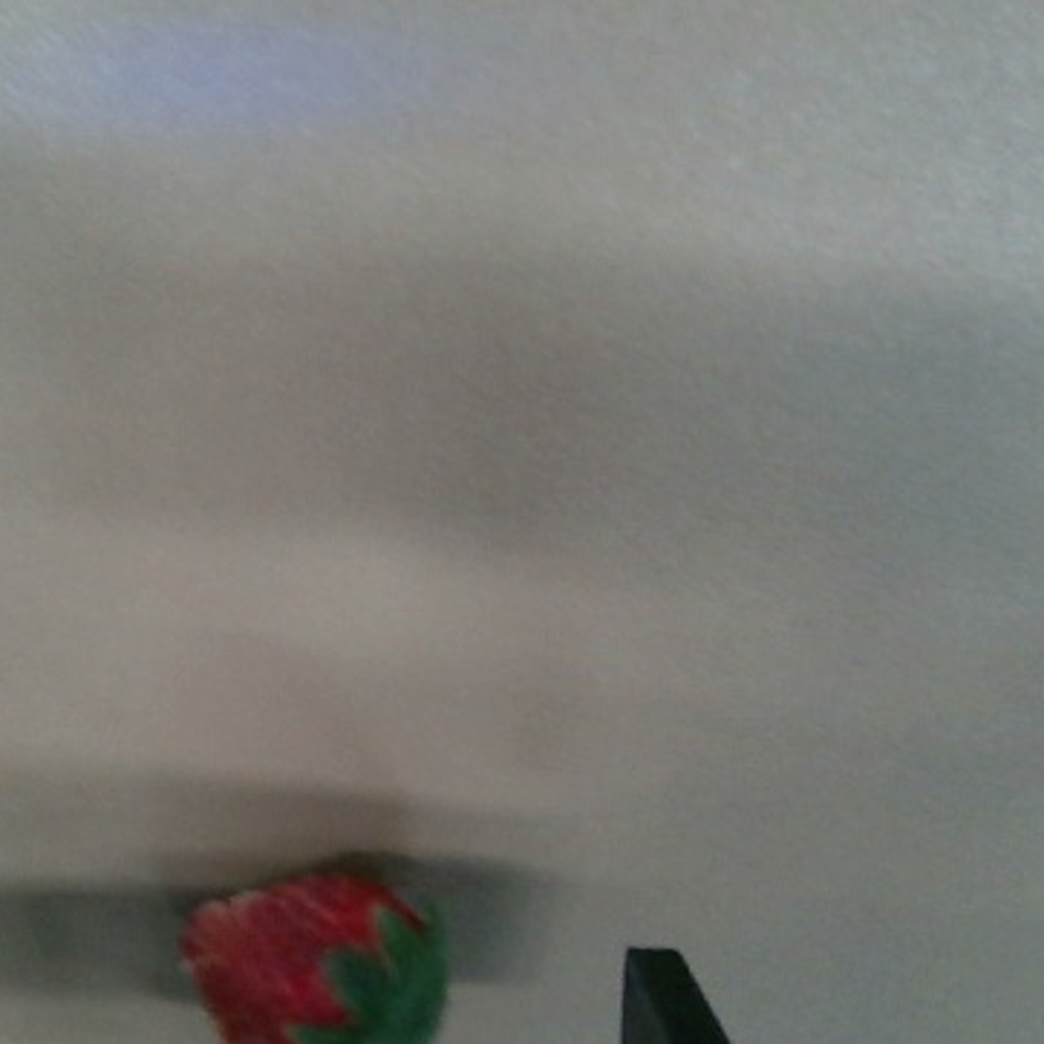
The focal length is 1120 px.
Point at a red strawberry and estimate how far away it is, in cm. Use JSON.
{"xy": [324, 973], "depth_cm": 13.9}
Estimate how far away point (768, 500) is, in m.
0.144
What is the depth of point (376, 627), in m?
0.147
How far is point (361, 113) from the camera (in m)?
0.126
